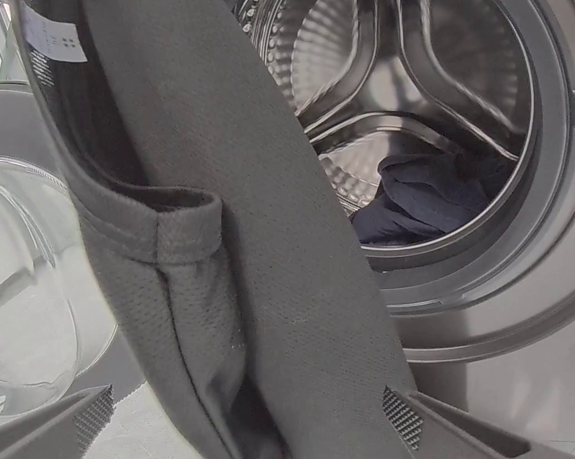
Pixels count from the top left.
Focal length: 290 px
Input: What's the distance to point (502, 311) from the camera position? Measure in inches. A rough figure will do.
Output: 8 inches
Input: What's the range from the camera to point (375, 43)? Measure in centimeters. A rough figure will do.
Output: 37 centimeters
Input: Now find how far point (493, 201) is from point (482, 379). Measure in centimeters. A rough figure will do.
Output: 17 centimeters
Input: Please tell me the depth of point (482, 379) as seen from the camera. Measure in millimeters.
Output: 240 millimeters
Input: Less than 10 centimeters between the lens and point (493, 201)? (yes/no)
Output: no
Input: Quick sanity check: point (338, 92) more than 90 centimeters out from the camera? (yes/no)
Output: no
